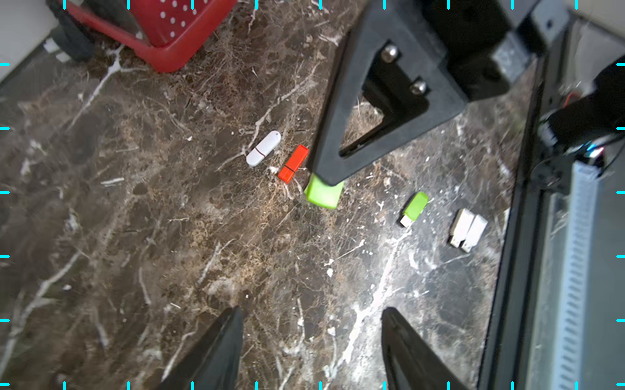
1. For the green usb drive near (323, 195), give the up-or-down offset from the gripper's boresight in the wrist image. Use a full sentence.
Relative to where the jaws point in the wrist view, the green usb drive near (323, 195) is 32 millimeters up.
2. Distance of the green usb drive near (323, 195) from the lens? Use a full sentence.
Along the camera's viewing axis, the green usb drive near (323, 195) is 123 millimeters out.
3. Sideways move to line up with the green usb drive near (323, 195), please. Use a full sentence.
For the fingers to line up with the green usb drive near (323, 195), the hand should shift 7 millimeters right.
